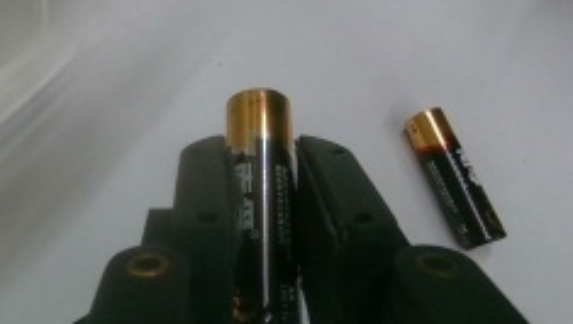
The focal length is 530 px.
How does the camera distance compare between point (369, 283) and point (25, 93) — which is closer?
point (369, 283)

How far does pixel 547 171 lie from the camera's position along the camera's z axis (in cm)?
22.2

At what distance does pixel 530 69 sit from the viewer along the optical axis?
24.2cm

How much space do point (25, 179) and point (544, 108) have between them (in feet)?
0.672

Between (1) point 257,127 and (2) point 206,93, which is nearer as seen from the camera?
(1) point 257,127

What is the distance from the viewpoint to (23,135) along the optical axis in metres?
0.154

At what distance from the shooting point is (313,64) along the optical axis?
0.667 feet

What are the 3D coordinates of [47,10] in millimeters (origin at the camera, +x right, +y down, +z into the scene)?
(-83, -53, 173)

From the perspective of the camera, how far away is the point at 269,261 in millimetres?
88

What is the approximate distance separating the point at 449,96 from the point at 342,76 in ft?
0.151

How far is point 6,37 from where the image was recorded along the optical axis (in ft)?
0.538

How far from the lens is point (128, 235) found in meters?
0.154

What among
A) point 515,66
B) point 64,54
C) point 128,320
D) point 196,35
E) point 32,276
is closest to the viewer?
point 128,320

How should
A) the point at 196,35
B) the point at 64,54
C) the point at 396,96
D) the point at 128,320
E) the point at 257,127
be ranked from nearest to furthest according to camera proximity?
1. the point at 128,320
2. the point at 257,127
3. the point at 64,54
4. the point at 196,35
5. the point at 396,96

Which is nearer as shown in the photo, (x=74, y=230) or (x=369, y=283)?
(x=369, y=283)

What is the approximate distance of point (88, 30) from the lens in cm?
17.6

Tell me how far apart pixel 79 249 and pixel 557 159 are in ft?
0.610

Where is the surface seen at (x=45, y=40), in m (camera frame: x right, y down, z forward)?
(-0.082, -0.041, 0.169)

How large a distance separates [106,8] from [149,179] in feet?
0.219

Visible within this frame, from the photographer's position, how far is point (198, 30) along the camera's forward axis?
7.54 inches

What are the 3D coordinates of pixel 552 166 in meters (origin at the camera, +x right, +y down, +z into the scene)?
(0.103, 0.002, 0.224)

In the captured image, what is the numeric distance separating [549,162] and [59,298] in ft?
0.621
